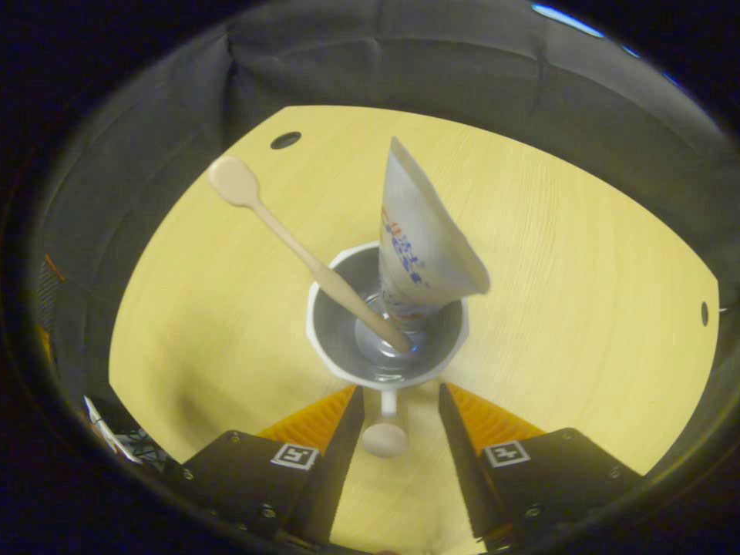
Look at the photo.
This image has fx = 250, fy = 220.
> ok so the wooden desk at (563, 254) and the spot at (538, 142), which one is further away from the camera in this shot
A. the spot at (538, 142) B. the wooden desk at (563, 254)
A
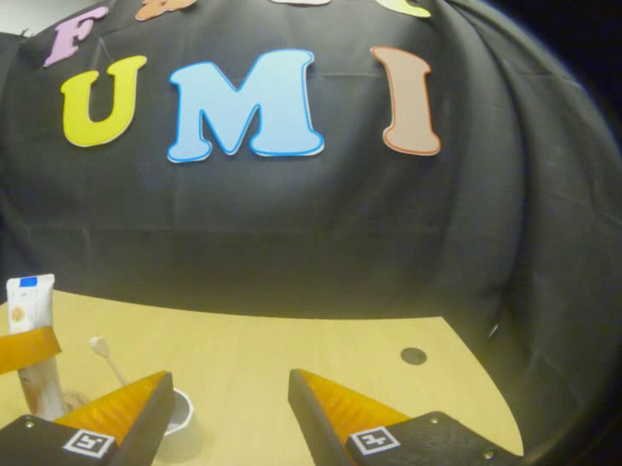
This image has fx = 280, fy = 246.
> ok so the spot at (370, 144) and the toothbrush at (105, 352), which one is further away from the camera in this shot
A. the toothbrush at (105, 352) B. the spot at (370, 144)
B
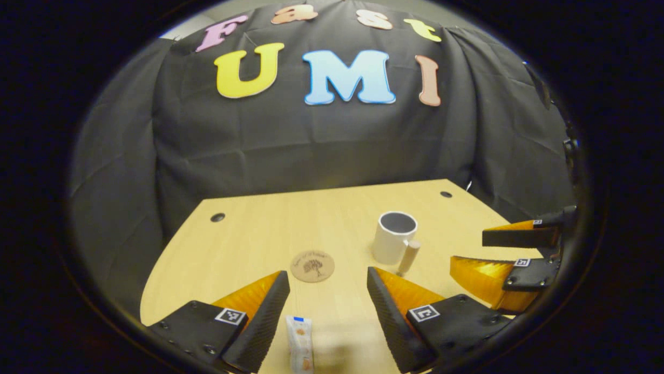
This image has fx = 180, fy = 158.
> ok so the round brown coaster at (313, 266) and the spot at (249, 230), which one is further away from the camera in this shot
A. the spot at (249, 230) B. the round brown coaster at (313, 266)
A
